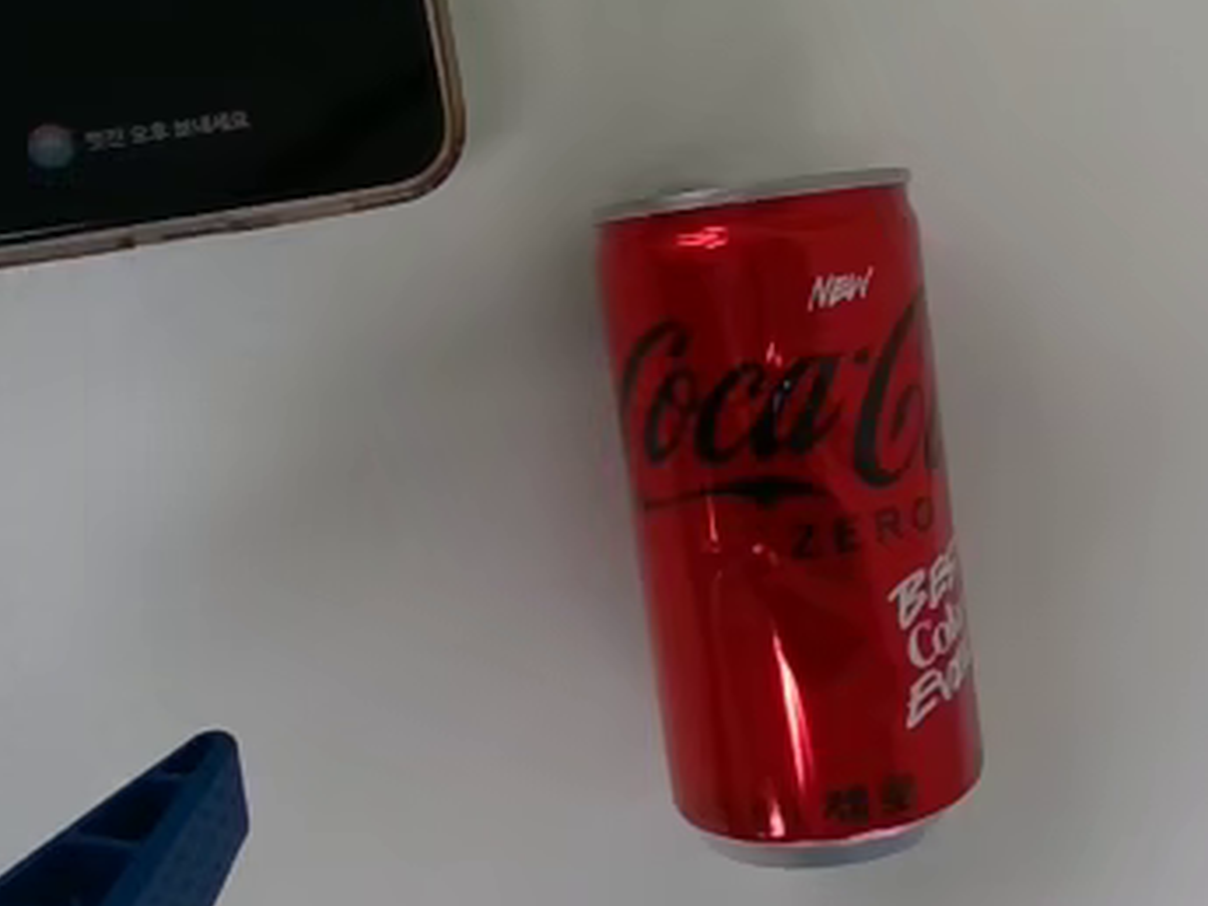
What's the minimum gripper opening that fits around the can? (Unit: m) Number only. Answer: 0.049
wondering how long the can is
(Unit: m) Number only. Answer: 0.099
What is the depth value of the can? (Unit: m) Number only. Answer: 0.204
